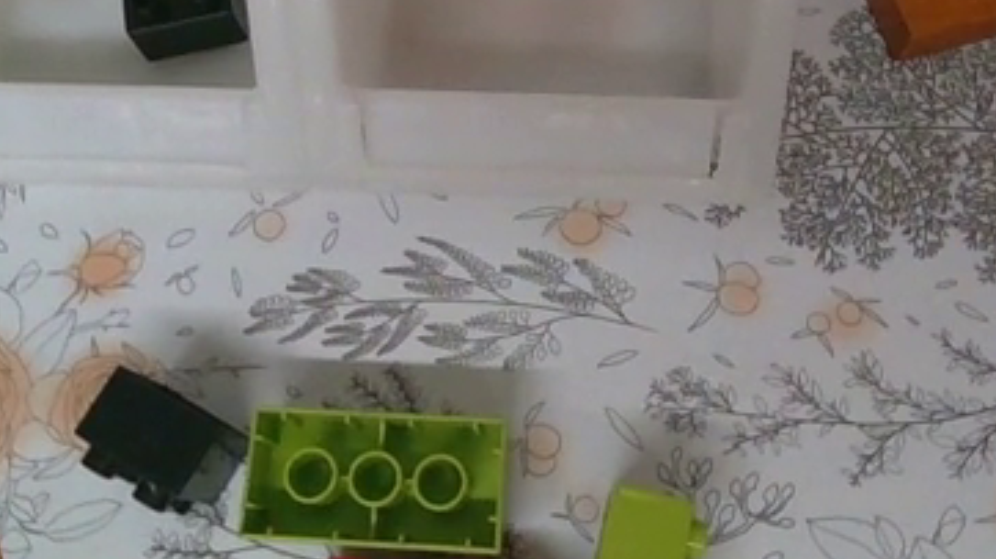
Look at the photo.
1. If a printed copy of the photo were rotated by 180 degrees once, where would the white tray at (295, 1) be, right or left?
right
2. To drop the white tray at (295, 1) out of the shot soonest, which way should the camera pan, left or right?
right
